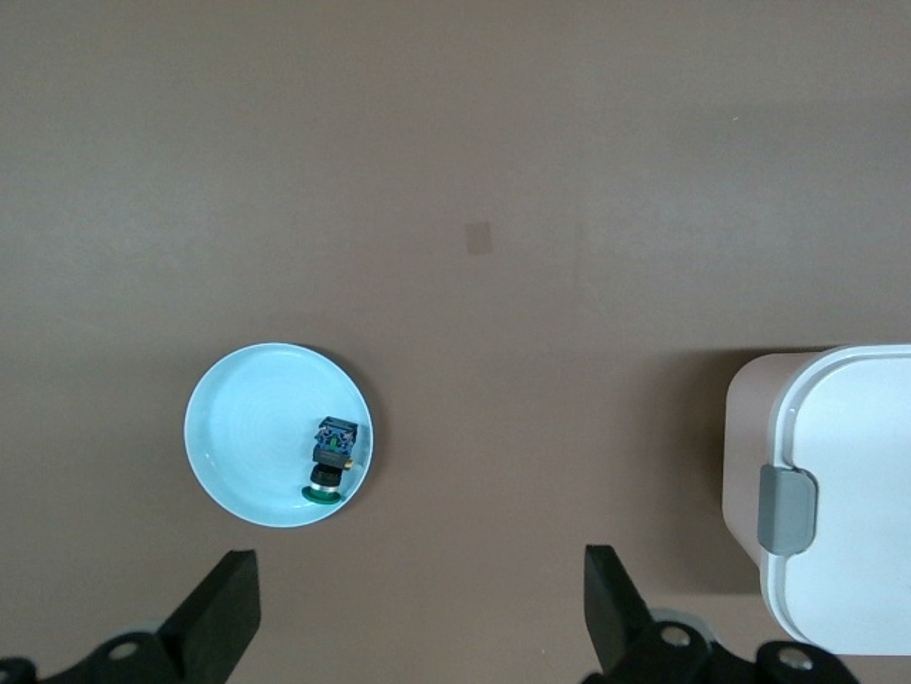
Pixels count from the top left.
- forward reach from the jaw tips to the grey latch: 22.5cm
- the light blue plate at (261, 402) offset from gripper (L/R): 18.8cm to the left
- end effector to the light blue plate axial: 38.2cm
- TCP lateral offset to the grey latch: 24.4cm to the right
